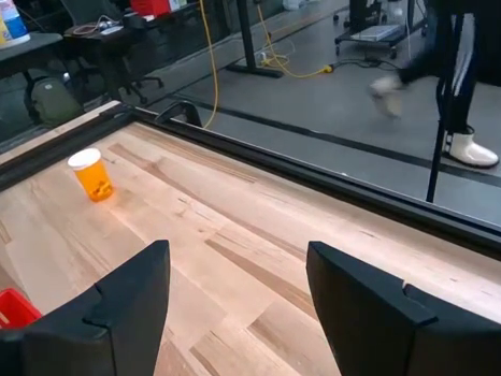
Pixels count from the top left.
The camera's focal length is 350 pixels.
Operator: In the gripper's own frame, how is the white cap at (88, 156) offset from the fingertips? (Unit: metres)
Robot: left by 0.185, then down by 0.068, then forward by 0.385
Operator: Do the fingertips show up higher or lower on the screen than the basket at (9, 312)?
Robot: higher
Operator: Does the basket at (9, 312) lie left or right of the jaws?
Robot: left
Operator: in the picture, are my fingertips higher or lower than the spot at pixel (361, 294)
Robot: higher
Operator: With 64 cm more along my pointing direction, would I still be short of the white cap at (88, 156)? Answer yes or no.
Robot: no
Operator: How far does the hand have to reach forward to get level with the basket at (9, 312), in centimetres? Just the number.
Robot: 15.9
